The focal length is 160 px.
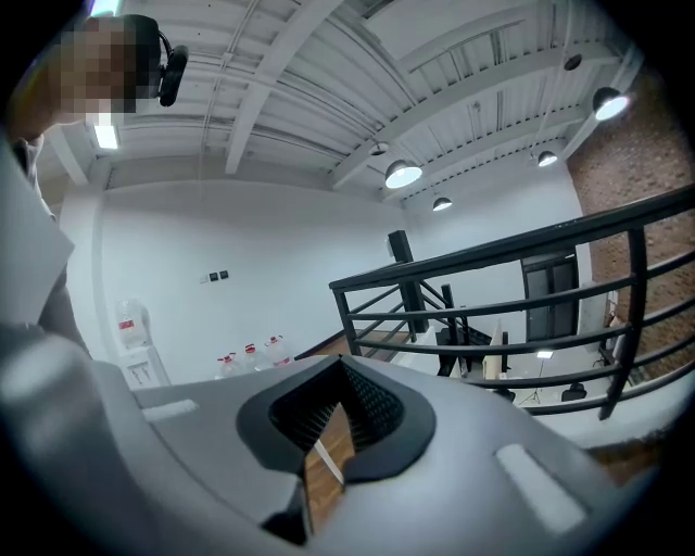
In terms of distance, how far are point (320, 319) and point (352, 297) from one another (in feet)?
2.501

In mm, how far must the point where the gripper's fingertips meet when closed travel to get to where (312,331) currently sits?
2429

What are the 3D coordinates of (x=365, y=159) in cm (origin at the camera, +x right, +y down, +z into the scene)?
(37.0, -186.9, 238.5)

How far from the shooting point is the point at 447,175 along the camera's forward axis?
4.023m

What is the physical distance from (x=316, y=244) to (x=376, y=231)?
183.7 cm

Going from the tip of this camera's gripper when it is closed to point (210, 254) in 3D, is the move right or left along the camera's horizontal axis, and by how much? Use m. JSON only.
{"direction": "left", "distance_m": 1.534}

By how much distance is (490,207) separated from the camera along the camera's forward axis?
3.638 m

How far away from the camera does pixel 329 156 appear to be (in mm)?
2522

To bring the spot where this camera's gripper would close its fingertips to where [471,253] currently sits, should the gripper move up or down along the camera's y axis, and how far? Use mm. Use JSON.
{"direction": "up", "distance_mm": 118}

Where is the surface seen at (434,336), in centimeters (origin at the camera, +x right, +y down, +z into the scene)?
(112.2, 78.5, 177.3)

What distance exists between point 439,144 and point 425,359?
12.788ft

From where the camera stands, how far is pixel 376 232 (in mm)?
3871

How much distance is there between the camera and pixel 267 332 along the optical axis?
1909 millimetres

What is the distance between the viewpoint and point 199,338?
137.0 centimetres

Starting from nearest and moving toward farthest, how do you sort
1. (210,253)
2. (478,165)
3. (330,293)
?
(210,253), (330,293), (478,165)

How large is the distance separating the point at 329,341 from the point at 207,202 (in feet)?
8.580

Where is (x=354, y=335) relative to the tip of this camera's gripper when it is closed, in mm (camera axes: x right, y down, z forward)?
(82, 358, 916)

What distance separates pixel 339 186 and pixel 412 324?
2.799 m

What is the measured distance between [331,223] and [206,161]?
2203mm

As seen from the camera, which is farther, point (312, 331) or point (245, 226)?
point (312, 331)

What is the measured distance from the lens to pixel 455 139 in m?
2.410

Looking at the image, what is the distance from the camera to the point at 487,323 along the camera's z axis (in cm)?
390.6

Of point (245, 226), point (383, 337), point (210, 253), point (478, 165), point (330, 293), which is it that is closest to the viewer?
point (210, 253)

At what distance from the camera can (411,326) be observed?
5.226 ft

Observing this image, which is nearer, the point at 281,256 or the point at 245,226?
the point at 245,226

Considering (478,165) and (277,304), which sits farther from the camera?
(478,165)

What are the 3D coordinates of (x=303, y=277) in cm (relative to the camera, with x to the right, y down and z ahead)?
(-58.8, 8.2, 239.1)
